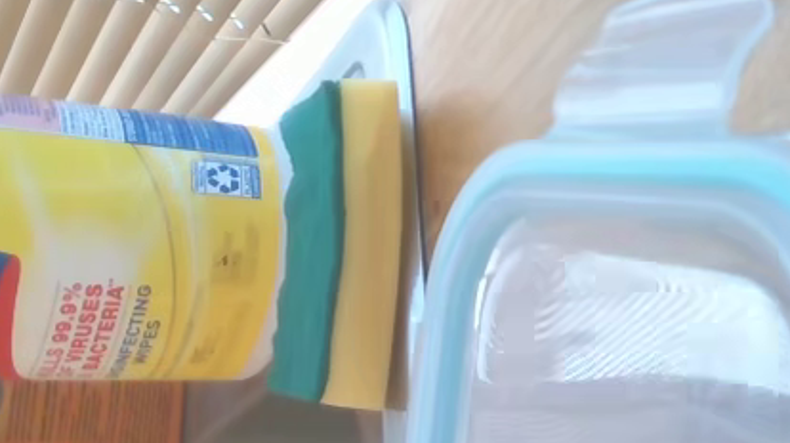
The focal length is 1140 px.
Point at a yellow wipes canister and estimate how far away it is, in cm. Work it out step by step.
Position in the image: (103, 245)
Opposite edges: (105, 109), (105, 379)
Apparent size = 379 - 109 = 270 px
True size ≈ 10.1 cm
Depth = focal length * true size / apparent size = 1140 * 10.1 / 270 = 42.6 cm
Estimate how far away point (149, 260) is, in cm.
41.8
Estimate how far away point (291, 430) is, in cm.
45.6
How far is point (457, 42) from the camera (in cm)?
38.1
